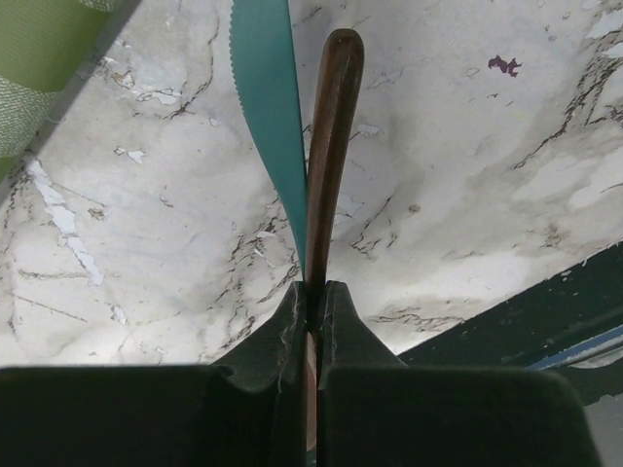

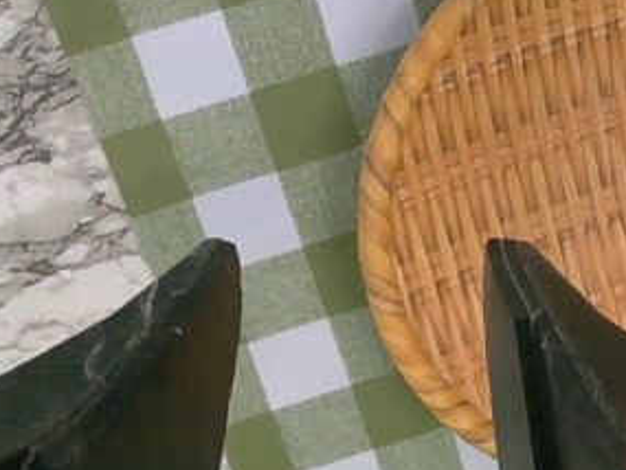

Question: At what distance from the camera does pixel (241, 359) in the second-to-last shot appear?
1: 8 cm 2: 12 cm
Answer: 1: 8 cm

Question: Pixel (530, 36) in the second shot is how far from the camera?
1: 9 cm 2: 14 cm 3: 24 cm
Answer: 3: 24 cm

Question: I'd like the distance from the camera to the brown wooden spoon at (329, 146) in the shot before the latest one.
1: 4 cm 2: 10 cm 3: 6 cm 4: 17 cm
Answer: 2: 10 cm

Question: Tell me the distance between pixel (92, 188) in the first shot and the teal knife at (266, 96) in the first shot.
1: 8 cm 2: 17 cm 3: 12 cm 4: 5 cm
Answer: 1: 8 cm

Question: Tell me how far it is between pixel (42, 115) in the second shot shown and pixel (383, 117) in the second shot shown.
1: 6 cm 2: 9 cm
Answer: 2: 9 cm

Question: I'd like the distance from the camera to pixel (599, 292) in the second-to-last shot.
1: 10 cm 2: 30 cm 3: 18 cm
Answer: 3: 18 cm

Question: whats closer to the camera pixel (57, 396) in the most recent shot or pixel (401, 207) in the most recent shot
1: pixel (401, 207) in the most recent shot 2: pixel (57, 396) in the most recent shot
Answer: 2: pixel (57, 396) in the most recent shot

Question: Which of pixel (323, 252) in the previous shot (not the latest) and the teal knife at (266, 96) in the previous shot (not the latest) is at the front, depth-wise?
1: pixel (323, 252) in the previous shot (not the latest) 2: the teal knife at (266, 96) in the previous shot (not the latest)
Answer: 2: the teal knife at (266, 96) in the previous shot (not the latest)

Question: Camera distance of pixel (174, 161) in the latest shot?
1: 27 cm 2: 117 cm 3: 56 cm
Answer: 1: 27 cm

